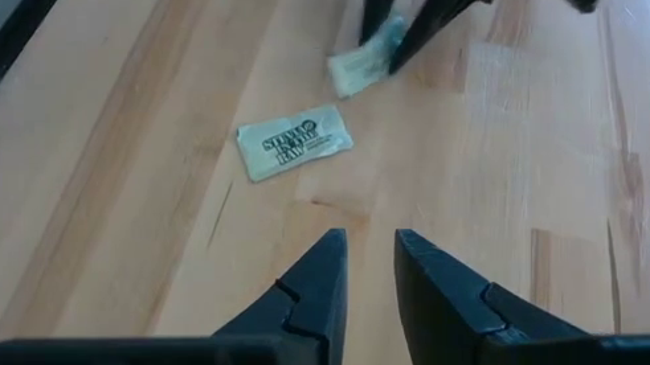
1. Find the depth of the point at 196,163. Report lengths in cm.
Around 24.0 centimeters.
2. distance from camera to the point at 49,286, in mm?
Around 210 millimeters.
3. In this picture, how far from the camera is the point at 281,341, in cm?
Around 3.6 centimeters.
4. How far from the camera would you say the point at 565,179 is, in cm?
Around 24.5 centimeters.
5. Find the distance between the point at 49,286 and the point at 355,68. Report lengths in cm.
Around 20.4 centimeters.
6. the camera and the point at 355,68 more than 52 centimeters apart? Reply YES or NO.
NO.
